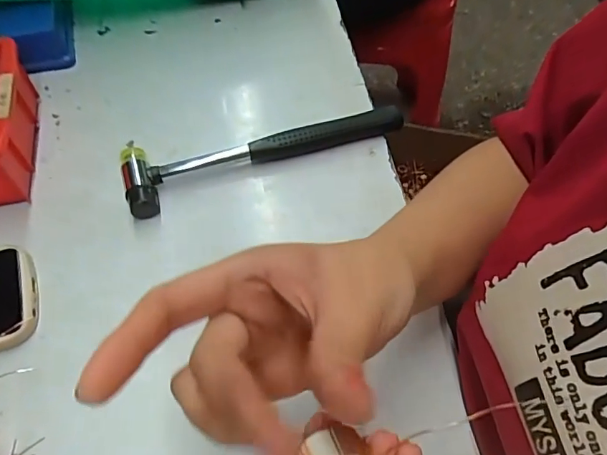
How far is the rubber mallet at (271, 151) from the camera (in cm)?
39.4
